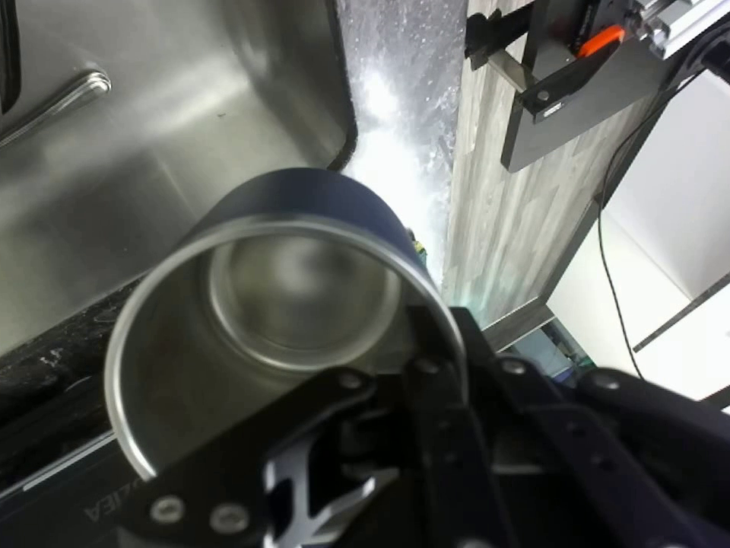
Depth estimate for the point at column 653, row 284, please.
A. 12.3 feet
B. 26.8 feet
A. 12.3 feet
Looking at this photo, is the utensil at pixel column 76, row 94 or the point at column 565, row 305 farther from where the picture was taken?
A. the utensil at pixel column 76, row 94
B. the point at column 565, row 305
B. the point at column 565, row 305
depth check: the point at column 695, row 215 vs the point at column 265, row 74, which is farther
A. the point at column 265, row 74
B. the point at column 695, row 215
B. the point at column 695, row 215
